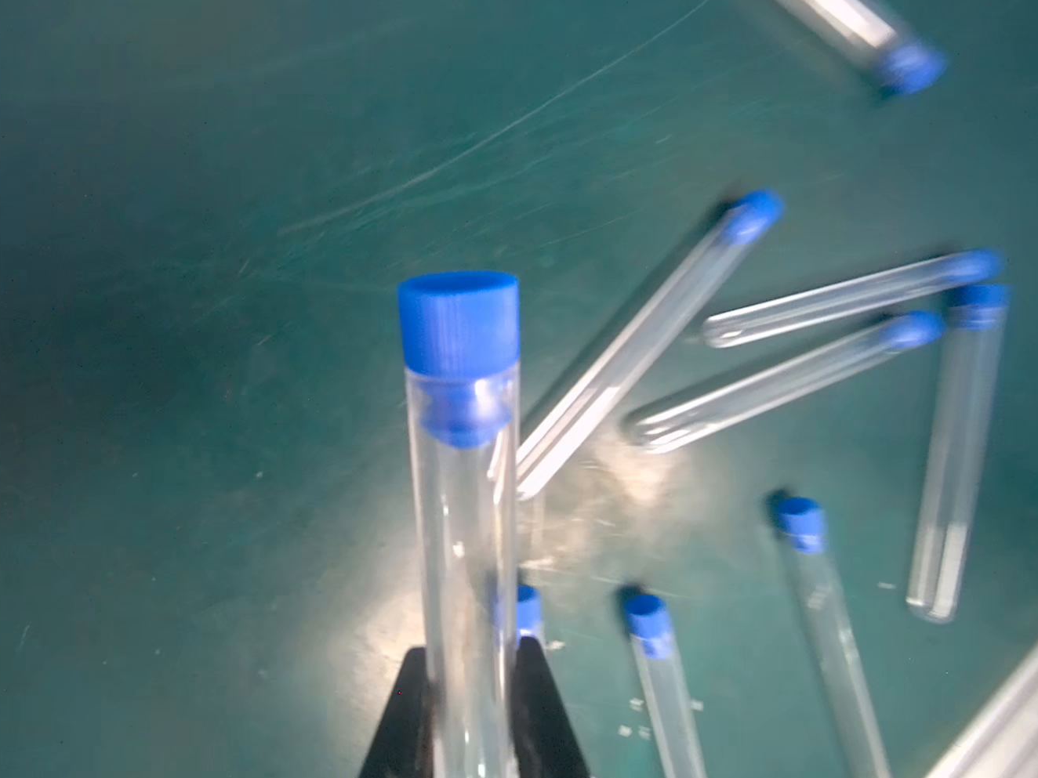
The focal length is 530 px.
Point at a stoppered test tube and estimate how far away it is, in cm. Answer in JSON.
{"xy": [976, 315], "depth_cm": 26.2}
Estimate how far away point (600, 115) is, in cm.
20.6
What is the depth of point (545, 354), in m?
0.206
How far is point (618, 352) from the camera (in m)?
0.214
